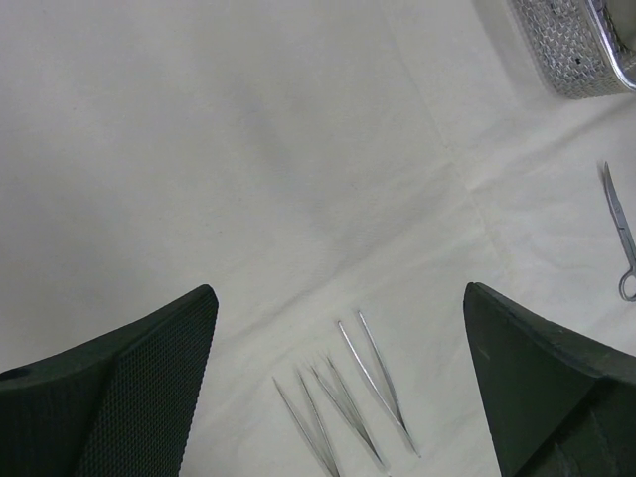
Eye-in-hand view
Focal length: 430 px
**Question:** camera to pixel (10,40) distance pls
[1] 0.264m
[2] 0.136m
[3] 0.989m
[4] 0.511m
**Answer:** [1] 0.264m

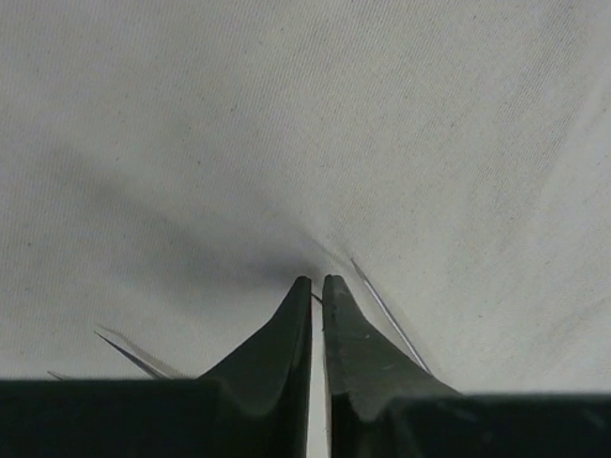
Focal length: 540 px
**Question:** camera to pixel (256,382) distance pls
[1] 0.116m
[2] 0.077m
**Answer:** [2] 0.077m

